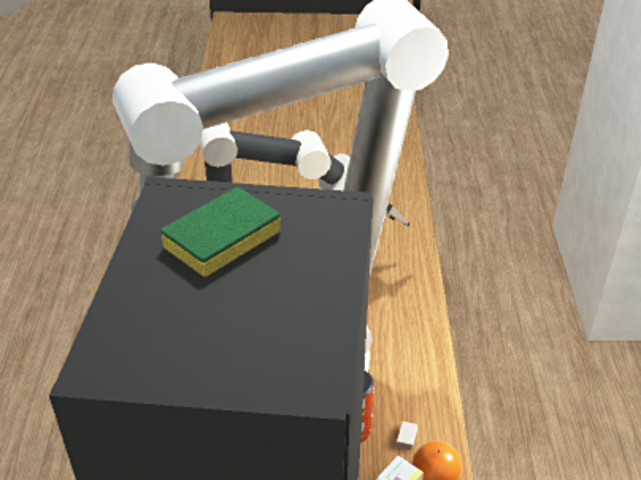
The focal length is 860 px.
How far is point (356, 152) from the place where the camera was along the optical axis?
1.23m

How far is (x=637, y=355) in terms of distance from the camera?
264.0 cm

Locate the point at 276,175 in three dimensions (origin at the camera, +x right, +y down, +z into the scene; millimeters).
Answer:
(-98, -146, 1953)

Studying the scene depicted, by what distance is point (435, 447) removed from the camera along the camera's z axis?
1.29 m

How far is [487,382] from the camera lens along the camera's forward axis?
255.8 cm

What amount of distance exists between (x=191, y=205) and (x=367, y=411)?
504 mm

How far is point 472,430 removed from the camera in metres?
2.42

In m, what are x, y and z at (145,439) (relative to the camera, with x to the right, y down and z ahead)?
(-0.165, 0.188, 0.813)

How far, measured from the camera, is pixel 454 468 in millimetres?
1276

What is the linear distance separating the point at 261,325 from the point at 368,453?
0.59m

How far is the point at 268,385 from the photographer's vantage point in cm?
79.4

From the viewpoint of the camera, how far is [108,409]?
789 millimetres

